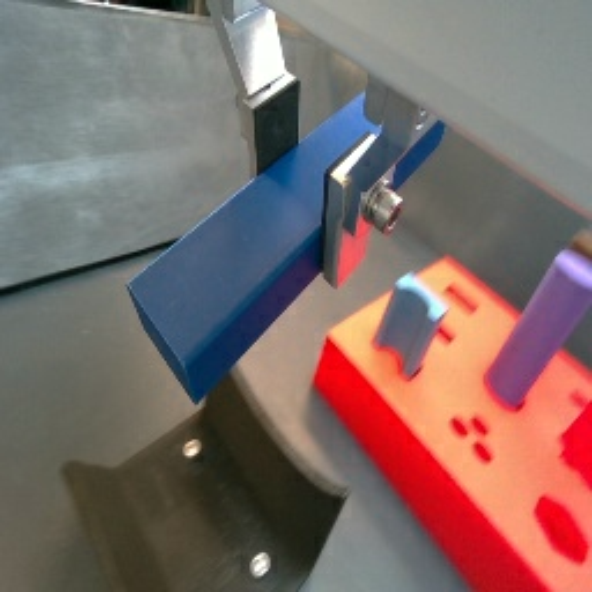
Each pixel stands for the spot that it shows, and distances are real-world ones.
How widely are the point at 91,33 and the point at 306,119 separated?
1.031 ft

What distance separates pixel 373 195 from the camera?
0.126 m

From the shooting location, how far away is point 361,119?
0.543 ft

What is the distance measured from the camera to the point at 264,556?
0.735 feet

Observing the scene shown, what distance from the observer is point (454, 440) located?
27.0 centimetres

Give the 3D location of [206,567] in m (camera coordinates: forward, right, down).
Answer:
(0.217, -0.050, 0.124)

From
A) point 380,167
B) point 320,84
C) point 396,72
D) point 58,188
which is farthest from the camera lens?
point 320,84

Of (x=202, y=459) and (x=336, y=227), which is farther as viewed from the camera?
(x=202, y=459)

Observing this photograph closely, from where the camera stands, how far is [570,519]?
0.254 metres

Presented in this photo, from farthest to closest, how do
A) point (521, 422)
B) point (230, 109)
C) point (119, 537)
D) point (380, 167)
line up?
1. point (230, 109)
2. point (521, 422)
3. point (119, 537)
4. point (380, 167)

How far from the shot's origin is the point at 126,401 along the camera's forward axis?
27.9 cm

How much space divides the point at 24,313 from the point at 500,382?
1.344 feet

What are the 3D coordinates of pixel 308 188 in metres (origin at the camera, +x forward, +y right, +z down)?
(0.144, 0.008, -0.032)

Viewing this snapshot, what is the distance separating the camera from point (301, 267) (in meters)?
0.135

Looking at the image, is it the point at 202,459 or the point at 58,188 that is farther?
the point at 58,188

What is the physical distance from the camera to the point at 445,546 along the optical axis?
265 mm

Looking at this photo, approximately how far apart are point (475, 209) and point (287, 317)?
322 mm

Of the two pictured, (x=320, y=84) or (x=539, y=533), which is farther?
(x=320, y=84)

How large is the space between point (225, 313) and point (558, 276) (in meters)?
0.265

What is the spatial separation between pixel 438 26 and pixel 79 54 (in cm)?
42.0

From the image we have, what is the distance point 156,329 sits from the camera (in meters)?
0.112

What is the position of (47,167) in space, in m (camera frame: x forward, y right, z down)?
(0.338, -0.229, -0.091)

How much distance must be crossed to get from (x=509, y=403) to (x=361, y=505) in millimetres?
147
